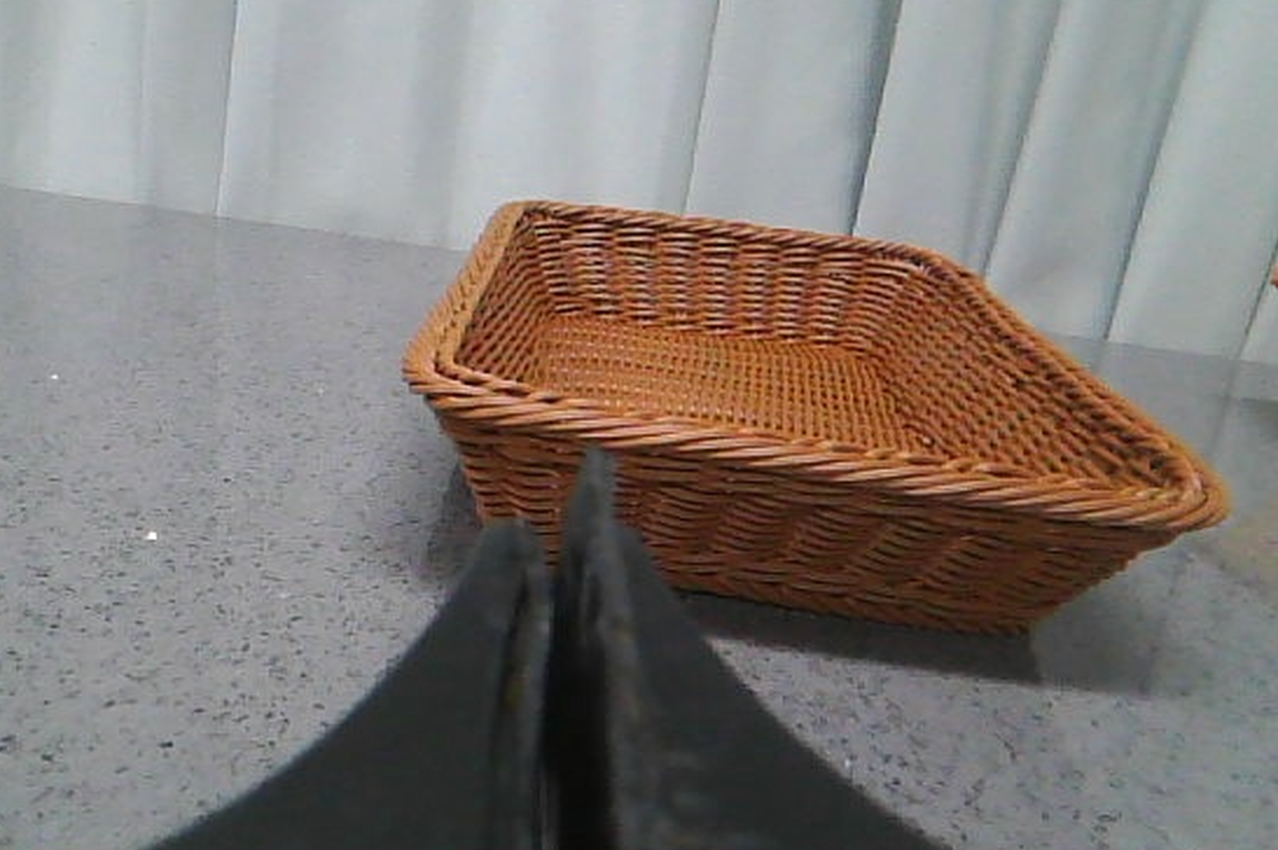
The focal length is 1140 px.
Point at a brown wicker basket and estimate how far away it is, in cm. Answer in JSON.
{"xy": [860, 419], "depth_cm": 52.1}
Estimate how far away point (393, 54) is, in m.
0.76
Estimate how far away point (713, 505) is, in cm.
32.6
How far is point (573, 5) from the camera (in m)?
0.74
